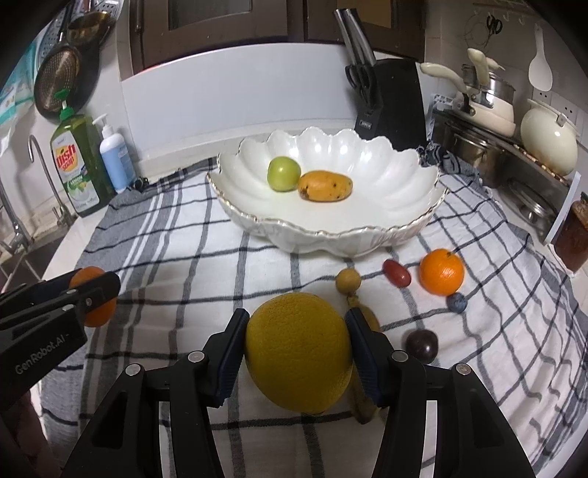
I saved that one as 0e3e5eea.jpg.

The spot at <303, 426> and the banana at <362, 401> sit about 0.04m from each other.
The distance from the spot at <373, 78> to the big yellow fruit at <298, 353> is 0.44m.
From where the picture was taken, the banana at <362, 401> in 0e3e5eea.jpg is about 0.11m away.
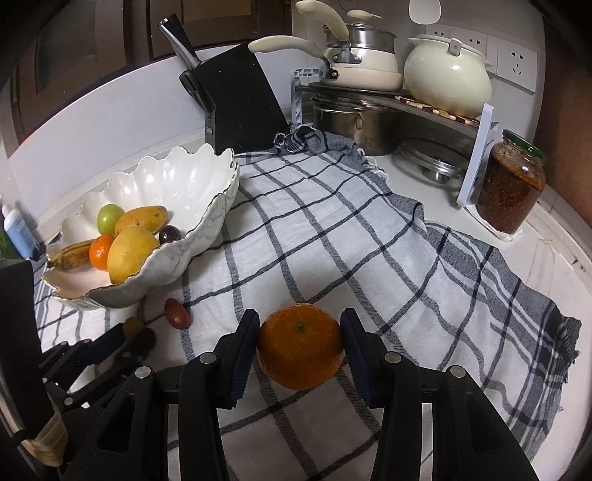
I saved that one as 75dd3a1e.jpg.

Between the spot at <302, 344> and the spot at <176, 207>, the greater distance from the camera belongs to the spot at <176, 207>.
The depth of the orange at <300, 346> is 0.10m.
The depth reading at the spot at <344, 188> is 0.30m.
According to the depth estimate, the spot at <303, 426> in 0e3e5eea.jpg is 0.12m from the camera.
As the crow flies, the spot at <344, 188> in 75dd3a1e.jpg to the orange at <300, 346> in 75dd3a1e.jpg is 0.25m.
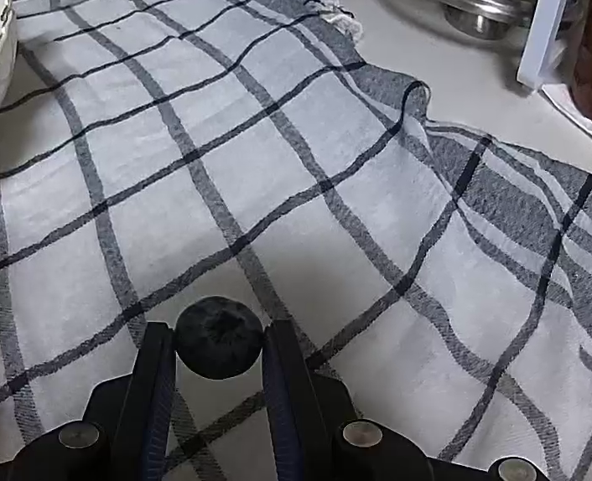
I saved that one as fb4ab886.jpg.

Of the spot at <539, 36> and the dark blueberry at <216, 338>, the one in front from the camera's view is the dark blueberry at <216, 338>.
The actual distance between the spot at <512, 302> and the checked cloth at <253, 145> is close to 0.14m.
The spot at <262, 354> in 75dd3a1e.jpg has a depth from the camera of 0.10m.
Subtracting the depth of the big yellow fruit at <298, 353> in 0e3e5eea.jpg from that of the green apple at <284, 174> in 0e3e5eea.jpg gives 0.20m.
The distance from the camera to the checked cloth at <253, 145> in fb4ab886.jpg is 0.26m.
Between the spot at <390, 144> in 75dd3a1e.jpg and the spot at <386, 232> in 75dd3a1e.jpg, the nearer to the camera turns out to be the spot at <386, 232> in 75dd3a1e.jpg.
